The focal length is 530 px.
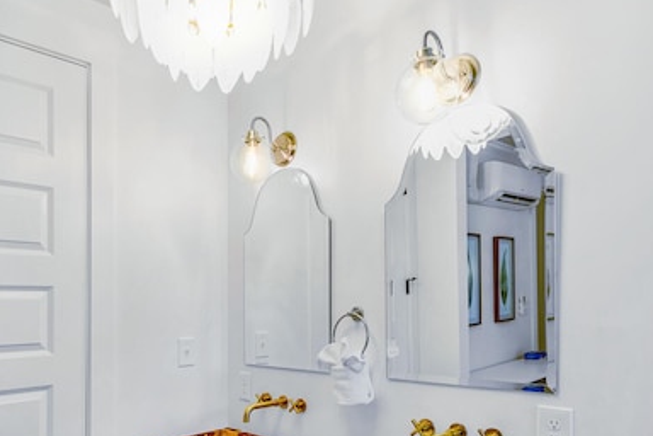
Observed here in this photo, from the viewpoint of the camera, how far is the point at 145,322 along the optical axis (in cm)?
186

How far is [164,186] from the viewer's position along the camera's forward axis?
6.46 ft

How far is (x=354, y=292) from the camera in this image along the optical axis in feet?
5.73

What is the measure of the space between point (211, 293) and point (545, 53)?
140 cm

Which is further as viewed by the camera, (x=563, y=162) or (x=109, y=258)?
(x=109, y=258)

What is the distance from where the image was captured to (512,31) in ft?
4.78

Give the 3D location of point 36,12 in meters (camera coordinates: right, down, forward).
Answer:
(-0.94, -0.66, 1.68)

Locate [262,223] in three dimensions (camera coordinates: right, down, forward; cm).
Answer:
(-25, 3, 203)

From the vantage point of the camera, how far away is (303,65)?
6.45 feet

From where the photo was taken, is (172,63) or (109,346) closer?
(172,63)

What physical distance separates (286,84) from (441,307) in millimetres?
1013

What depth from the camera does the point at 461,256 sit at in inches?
58.6

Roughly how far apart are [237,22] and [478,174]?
2.39 feet

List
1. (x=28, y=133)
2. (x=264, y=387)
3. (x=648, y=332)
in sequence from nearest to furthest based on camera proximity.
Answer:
(x=648, y=332) < (x=28, y=133) < (x=264, y=387)

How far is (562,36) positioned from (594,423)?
2.95 feet

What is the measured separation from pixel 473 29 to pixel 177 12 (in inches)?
31.6

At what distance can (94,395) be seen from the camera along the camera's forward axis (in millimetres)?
1673

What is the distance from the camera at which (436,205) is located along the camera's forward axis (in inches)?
60.9

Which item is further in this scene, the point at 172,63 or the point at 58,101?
the point at 58,101

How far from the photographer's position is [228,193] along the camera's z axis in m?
2.19

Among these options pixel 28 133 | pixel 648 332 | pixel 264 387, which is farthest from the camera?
pixel 264 387

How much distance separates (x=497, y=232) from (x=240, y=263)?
1.04 meters

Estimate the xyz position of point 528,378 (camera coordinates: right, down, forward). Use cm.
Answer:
(49, 40, 133)
